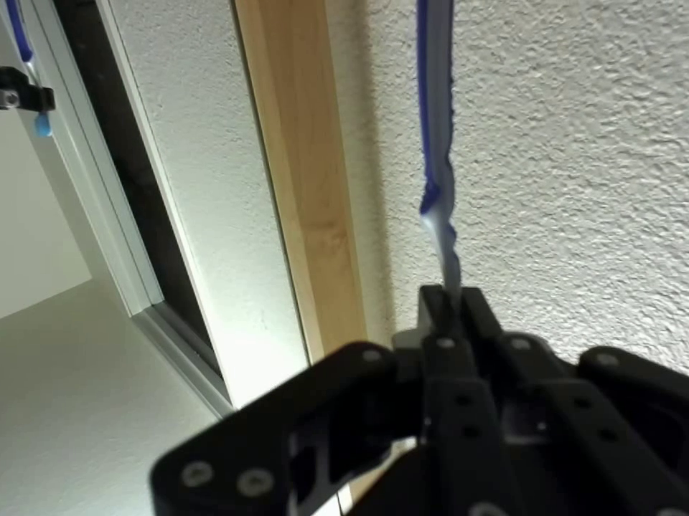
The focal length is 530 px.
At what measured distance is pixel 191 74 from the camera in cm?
68.4

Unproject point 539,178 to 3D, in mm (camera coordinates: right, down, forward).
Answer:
(125, -51, 334)

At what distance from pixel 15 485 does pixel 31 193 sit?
118.8cm

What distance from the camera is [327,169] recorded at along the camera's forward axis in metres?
0.417

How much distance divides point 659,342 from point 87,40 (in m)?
1.702

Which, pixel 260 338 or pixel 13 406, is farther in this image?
pixel 13 406

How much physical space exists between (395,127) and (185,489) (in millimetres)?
370

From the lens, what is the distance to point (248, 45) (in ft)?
1.173

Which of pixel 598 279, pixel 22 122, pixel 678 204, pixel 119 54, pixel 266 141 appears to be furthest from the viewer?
pixel 22 122

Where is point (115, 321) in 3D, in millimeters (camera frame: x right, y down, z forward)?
(-864, 240, 2019)

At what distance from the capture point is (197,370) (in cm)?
160.3

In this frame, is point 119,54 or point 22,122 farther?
point 22,122

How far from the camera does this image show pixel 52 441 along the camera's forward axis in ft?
5.174

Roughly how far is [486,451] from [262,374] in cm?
93.8

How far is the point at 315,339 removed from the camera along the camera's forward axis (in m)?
0.479

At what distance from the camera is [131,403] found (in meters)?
1.630

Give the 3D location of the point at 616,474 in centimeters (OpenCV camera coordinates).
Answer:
(3.9, 3.2, 7.5)

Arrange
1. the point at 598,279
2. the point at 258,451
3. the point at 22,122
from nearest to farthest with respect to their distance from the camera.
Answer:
the point at 258,451 < the point at 598,279 < the point at 22,122

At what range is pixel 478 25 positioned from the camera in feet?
1.063

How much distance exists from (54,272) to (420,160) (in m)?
2.304

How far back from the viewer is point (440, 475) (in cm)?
7.6

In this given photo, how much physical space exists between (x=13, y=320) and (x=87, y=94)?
1.046 metres

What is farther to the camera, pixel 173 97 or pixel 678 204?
pixel 173 97
